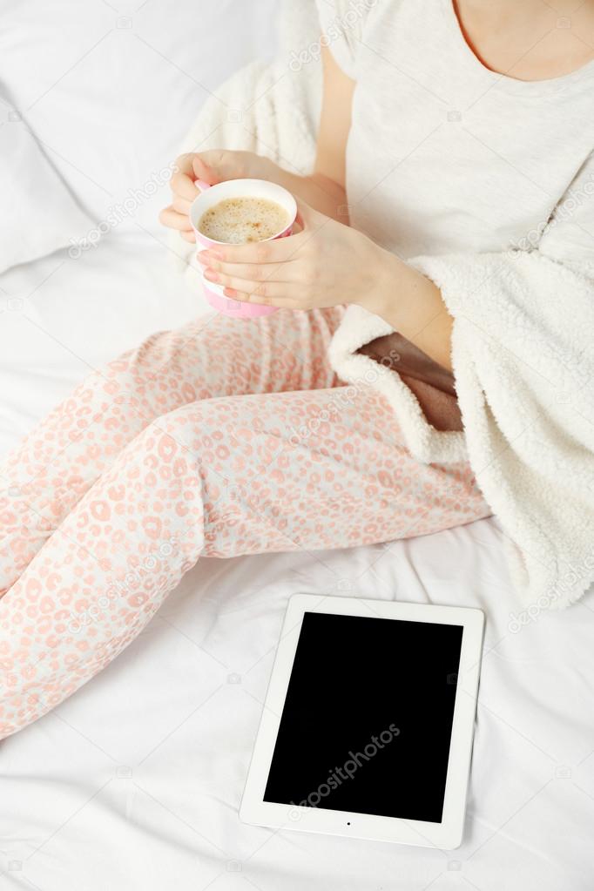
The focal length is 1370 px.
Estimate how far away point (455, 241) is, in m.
1.318
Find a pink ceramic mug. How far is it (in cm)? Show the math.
Pixel: (204, 241)
Endpoints: (229, 314), (243, 179)
Apparent size = sqrt((243 - 229)^2 + (314 - 179)^2) = 136 px
Actual size ≈ 11.7 cm
Depth = focal length * actual size / apparent size = 1370 * 11.7 / 136 = 117.9 cm
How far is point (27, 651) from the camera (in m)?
1.154
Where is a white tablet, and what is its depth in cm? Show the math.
Pixel: (367, 721)
Endpoints: (327, 831), (412, 604)
Apparent size = sqrt((412 - 327)^2 + (831 - 604)^2) = 242 px
Actual size ≈ 21.4 cm
Depth = focal length * actual size / apparent size = 1370 * 21.4 / 242 = 121.1 cm
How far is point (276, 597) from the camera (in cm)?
131.3
